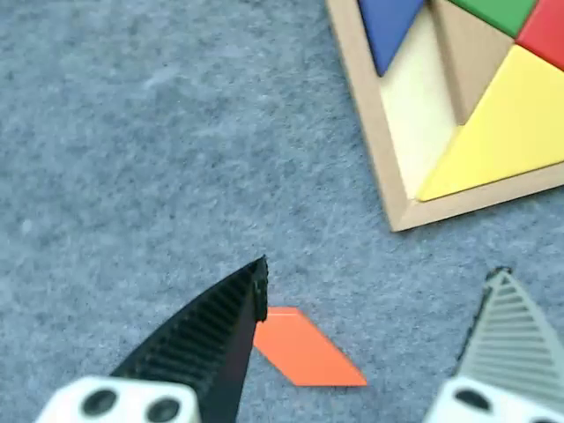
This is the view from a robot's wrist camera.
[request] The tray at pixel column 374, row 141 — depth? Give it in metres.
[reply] 0.161
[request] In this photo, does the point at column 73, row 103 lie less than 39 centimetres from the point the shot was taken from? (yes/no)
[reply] Yes
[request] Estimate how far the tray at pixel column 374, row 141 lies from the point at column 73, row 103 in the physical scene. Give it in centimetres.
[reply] 12.5
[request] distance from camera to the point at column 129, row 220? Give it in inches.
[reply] 6.9
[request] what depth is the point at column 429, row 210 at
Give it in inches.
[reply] 6.5
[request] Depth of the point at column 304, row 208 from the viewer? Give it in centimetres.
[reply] 17.5
